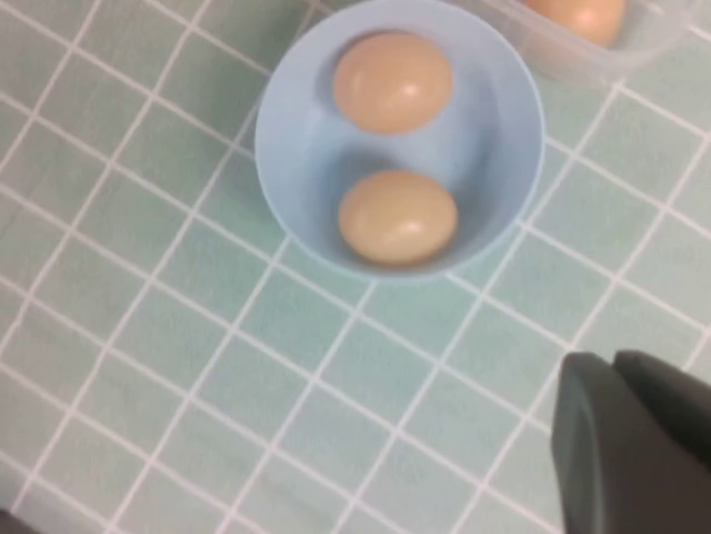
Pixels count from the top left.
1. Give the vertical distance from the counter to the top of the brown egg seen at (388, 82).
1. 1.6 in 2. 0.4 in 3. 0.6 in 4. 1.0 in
1
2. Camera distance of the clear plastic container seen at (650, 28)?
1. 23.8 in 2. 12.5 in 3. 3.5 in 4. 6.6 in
2
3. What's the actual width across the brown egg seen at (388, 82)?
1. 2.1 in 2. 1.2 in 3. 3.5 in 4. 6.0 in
1
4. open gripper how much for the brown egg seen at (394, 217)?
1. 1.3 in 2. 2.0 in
2
